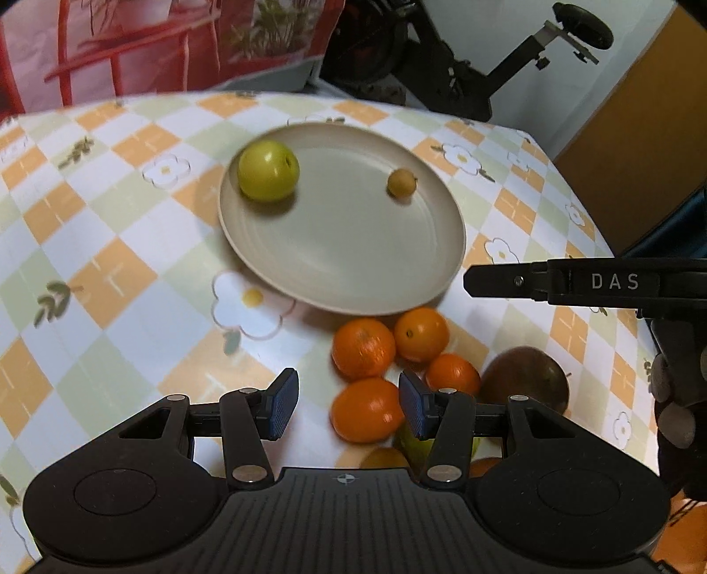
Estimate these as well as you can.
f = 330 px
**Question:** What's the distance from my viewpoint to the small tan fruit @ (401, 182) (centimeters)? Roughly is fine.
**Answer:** 27 cm

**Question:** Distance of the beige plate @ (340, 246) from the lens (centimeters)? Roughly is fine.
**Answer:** 25 cm

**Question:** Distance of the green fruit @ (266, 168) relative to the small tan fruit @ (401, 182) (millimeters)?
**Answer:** 119 mm

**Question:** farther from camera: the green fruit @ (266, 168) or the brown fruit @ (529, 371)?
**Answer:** the green fruit

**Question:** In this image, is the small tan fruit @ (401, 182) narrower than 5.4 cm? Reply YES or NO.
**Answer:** YES

